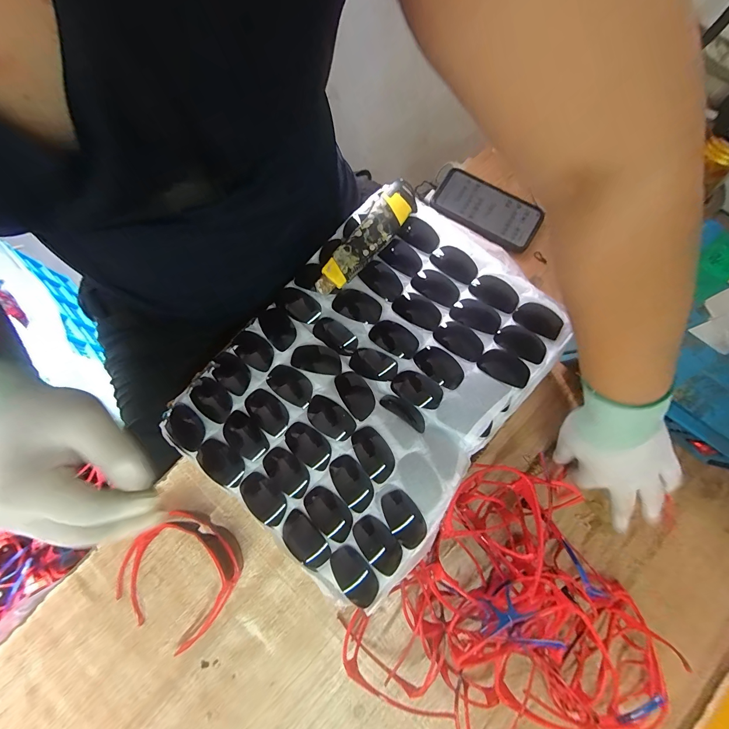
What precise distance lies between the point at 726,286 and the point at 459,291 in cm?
29.0

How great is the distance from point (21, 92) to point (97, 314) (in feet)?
1.129

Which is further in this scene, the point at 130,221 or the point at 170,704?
the point at 170,704

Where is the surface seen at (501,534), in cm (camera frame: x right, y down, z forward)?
(17.4, 21.6, 42.0)

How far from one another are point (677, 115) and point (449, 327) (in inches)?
9.44

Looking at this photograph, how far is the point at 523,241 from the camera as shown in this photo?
498 mm

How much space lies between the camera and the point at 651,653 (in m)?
0.375

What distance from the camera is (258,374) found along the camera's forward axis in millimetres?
362

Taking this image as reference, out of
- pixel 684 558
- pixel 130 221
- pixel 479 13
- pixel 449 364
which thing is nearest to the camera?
pixel 479 13

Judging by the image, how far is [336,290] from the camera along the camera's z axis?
14.93 inches

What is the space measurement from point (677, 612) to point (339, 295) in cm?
58.5

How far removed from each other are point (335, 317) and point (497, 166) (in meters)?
0.411

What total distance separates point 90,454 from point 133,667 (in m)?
0.369

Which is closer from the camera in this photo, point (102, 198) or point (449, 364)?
point (102, 198)

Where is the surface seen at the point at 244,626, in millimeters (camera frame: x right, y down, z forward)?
(-150, 326, 411)

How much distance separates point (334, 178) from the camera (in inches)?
18.39

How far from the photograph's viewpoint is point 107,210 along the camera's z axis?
24.9 centimetres

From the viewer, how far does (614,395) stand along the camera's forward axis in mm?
293

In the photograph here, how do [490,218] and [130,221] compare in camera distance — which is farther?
[490,218]

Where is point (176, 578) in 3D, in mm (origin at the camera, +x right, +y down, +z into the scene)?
(-242, 276, 426)

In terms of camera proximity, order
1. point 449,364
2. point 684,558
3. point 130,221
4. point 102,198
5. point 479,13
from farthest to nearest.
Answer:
point 684,558 > point 449,364 > point 130,221 > point 102,198 > point 479,13

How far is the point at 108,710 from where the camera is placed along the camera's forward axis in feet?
1.292

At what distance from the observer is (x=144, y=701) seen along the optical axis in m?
0.394
